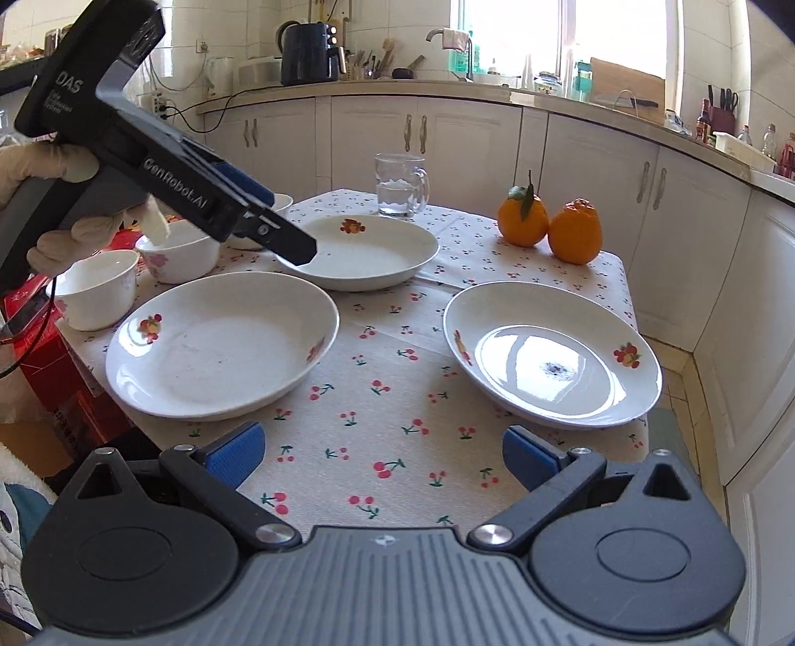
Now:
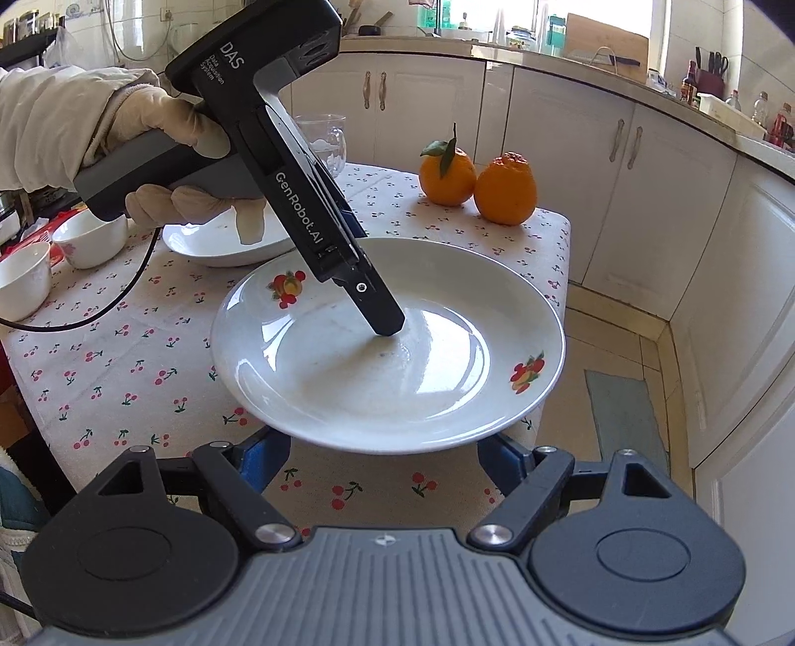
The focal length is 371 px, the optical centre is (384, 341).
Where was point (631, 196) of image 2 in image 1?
[656, 234]
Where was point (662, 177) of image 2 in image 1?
[684, 214]
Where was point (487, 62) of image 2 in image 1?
[524, 108]
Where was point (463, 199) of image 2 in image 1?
[537, 240]
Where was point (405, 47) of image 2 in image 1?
[445, 91]
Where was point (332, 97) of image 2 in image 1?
[372, 138]
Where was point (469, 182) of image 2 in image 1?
[544, 225]
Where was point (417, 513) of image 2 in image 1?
hidden
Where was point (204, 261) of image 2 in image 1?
[330, 283]
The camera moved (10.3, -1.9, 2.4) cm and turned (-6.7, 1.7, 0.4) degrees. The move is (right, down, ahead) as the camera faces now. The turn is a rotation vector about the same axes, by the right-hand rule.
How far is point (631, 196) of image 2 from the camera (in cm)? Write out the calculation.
In image 1: (656, 234)
Lens distortion: too large to triangulate
Estimated depth ≈ 90.2 cm
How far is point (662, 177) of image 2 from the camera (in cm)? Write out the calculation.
In image 1: (684, 214)
Lens distortion: too large to triangulate
Estimated depth ≈ 80.6 cm
